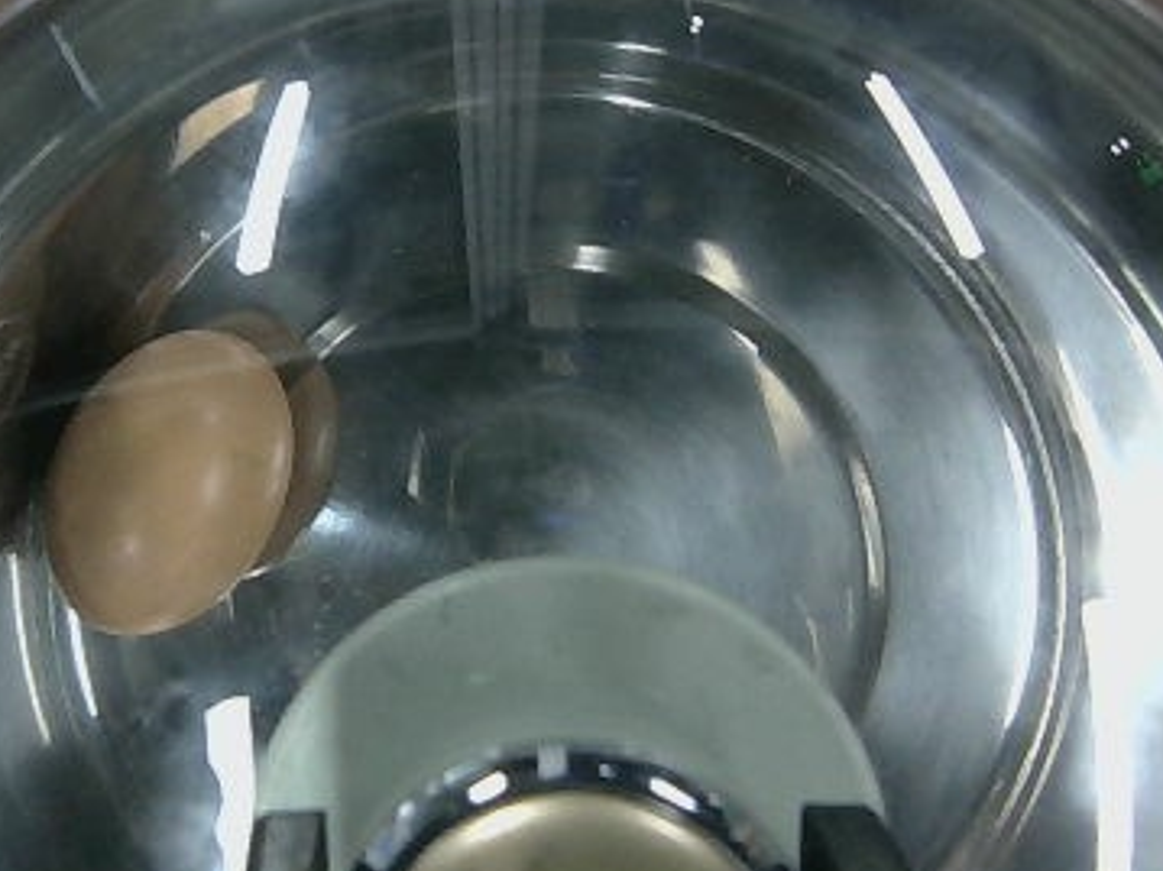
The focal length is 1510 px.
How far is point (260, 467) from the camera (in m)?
0.274
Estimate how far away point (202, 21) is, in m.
0.213
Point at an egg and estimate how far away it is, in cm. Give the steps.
Position in the image: (173, 461)
Endpoints: (62, 587), (278, 372)
Size in the image = sqrt((278 - 62)^2 + (587 - 372)^2) = 305 px
Real size: about 5.4 cm
Depth = focal length * real size / size in the image = 1510 * 5.4 / 305 = 26.7 cm
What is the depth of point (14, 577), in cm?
26.8
